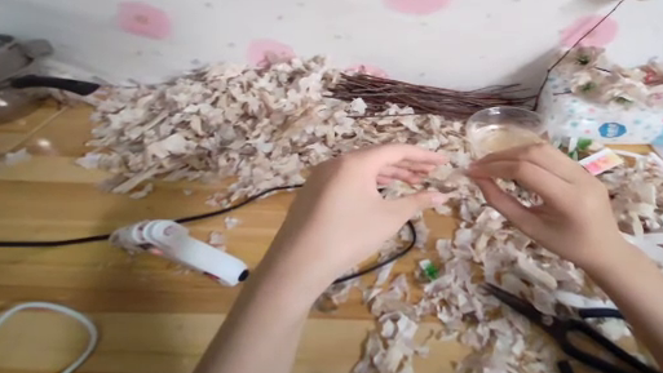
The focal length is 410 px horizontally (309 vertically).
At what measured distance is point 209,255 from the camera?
17.40 inches

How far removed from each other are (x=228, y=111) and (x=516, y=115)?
1.332 ft

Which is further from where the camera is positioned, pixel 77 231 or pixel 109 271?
pixel 77 231

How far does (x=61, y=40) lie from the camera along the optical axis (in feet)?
2.06

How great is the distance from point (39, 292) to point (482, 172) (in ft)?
1.45

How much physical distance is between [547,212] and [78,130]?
2.257 feet

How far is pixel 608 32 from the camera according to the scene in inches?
17.32

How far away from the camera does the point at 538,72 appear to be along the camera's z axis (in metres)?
0.53

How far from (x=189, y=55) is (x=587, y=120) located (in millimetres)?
587

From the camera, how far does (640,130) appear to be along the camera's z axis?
0.47m

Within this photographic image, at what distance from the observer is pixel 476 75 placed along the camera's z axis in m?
0.56

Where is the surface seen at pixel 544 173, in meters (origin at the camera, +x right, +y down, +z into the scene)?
(0.132, -0.006, 0.245)

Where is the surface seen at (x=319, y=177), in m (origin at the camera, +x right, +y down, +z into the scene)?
(-0.006, -0.008, 0.259)

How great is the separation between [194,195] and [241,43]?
0.28 metres

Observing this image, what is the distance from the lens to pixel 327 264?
9.53 inches

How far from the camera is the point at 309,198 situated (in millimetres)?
255

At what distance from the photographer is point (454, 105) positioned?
0.57 meters

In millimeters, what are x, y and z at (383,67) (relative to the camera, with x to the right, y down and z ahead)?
(75, -227, 579)

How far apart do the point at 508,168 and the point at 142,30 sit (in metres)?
0.58
